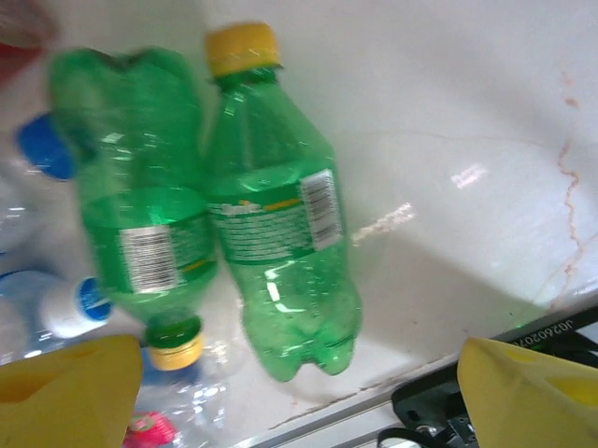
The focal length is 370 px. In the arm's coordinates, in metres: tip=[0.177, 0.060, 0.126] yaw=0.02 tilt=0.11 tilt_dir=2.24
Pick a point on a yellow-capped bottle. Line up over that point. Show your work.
Yellow-capped bottle: at (276, 224)
Spot straight below the gripper: (311, 251)
Offset right in the image ≈ -0.015 m
Offset up in the image ≈ 0.012 m
Image right, in the arm's axes = (cos(yaw), sin(yaw)) = (cos(0.02), sin(0.02)) = (1.000, 0.020)
Image up, in the arm's axes = (-sin(yaw), cos(yaw)) = (-0.020, 1.000)
Move = offset right * image right + offset up * image up = -0.015 * (1.000, 0.020) + 0.012 * (-0.020, 1.000) = (-0.015, 0.012) m
Goal = tip + move = (0.177, 0.060) + (-0.015, 0.012) = (0.162, 0.072) m
Length of the move = sqrt((-0.015)^2 + 0.012^2) = 0.019 m
Already lined up (within 0.02 m)? 0.019 < 0.02, so yes
